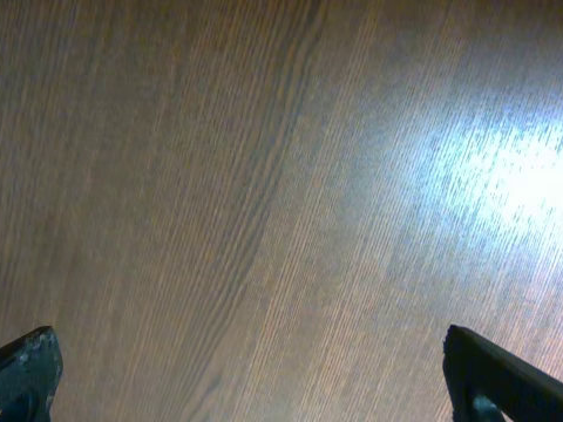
What depth would a depth sensor at the camera report for the surface at [357, 144]?
288mm

What's the distance from my viewpoint to the surface at [169, 192]?
273mm

Tell me the distance from the viewpoint to the surface at [135, 167].
268mm

